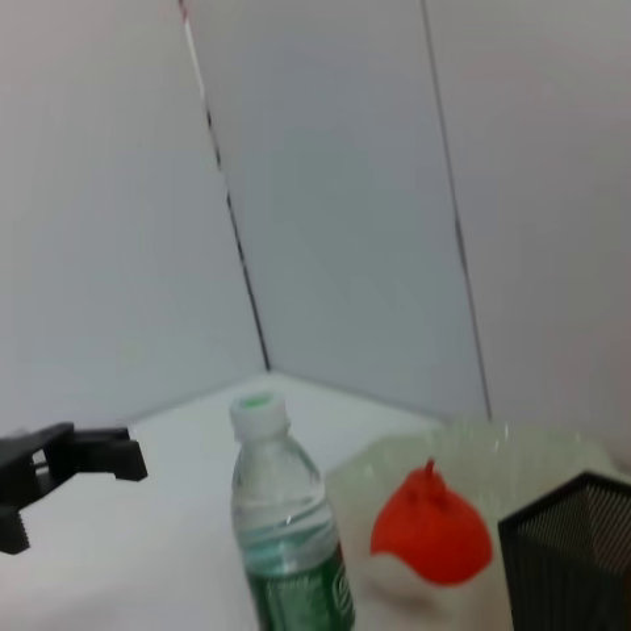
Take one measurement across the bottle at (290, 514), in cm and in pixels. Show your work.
Physical size: about 5.8 cm
Edges: (232, 528), (330, 505)
Size in pixels = sqrt((330 - 232)^2 + (528 - 505)^2) = 101 px
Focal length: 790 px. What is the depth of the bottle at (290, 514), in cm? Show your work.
Distance from the camera = focal length * physical size / size in pixels = 790 * 5.8 / 101 = 45.4 cm
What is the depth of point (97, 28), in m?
0.920
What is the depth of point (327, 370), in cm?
96.4
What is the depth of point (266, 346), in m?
1.078
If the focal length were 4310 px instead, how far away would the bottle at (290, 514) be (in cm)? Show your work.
Distance from the camera = focal length * physical size / size in pixels = 4310 * 5.8 / 101 = 247.5 cm
